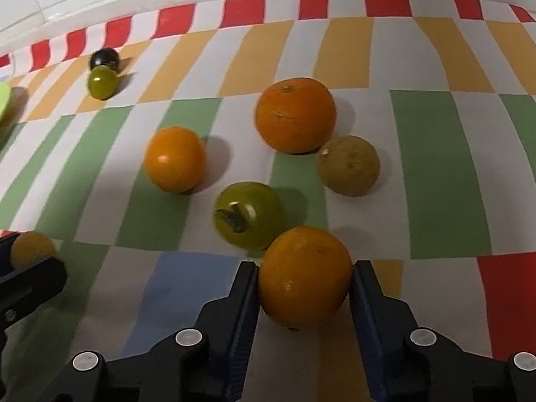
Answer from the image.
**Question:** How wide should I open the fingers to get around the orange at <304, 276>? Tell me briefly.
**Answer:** The orange at <304, 276> has a width of 3 centimetres.

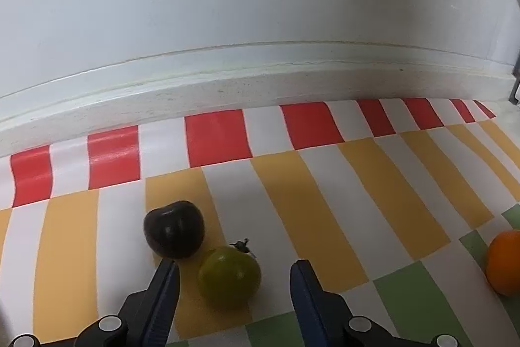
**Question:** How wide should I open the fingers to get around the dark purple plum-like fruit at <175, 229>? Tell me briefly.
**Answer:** The dark purple plum-like fruit at <175, 229> has a width of 3 centimetres.

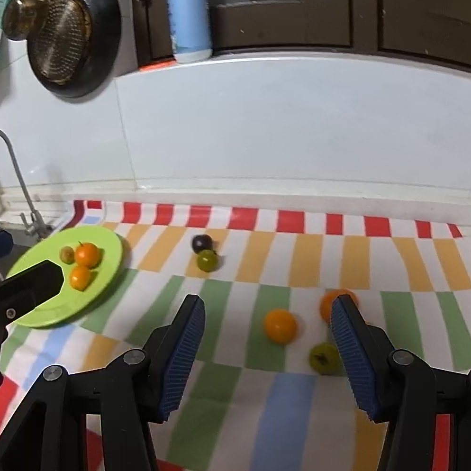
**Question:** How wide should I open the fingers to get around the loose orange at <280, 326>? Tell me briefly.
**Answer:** The loose orange at <280, 326> has a width of 3 centimetres.

